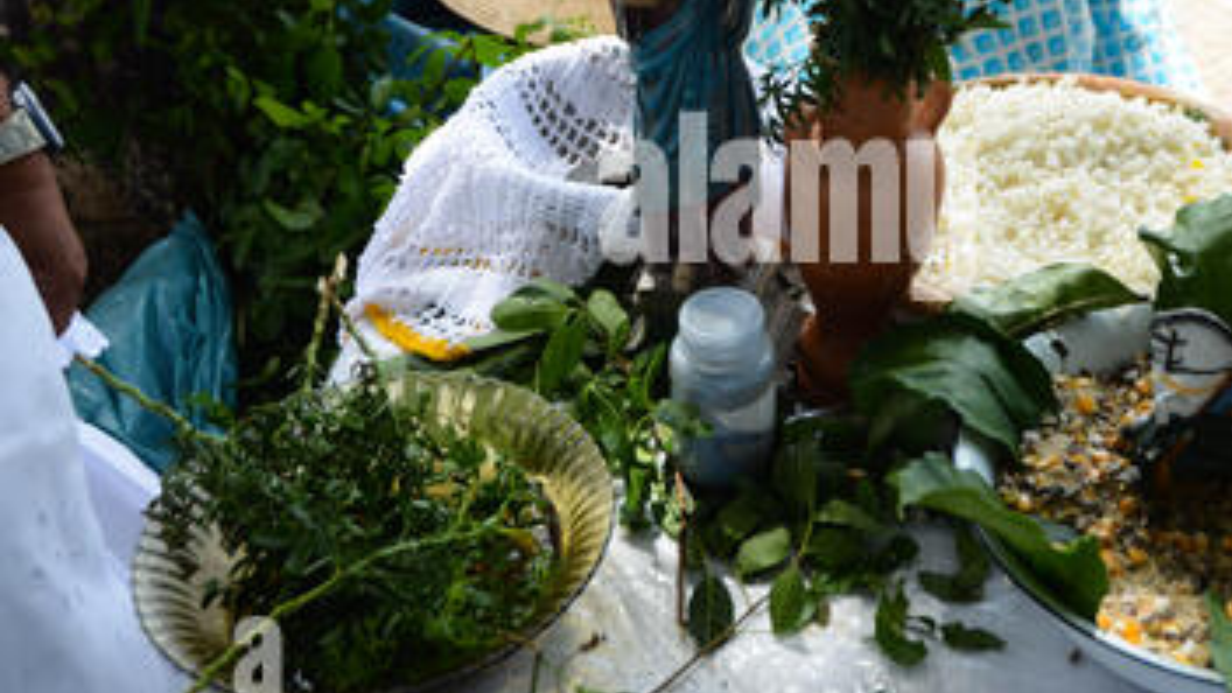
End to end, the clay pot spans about 17.2 cm.
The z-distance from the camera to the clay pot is 103.7 cm.
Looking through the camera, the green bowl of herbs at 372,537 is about 91.2 cm away.
